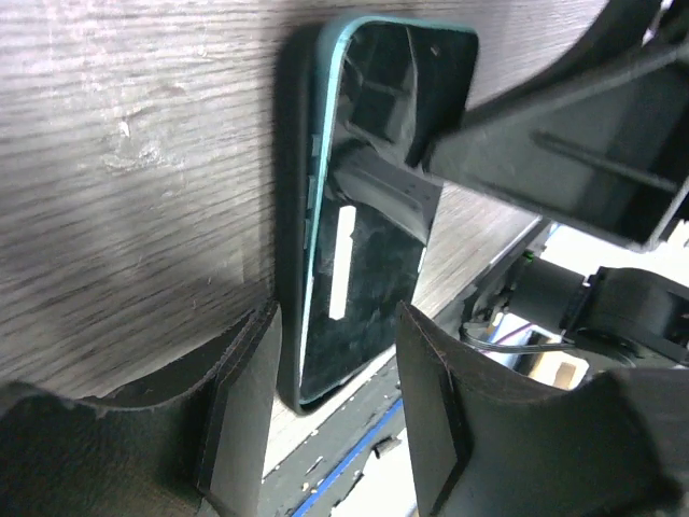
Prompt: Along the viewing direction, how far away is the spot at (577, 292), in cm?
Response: 37.7 cm.

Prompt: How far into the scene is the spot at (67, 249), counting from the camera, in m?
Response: 0.090 m.

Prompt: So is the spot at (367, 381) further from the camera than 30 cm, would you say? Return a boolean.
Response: False

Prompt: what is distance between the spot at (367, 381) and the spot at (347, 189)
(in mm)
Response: 154 mm.

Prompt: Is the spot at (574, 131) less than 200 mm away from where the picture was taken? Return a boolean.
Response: True

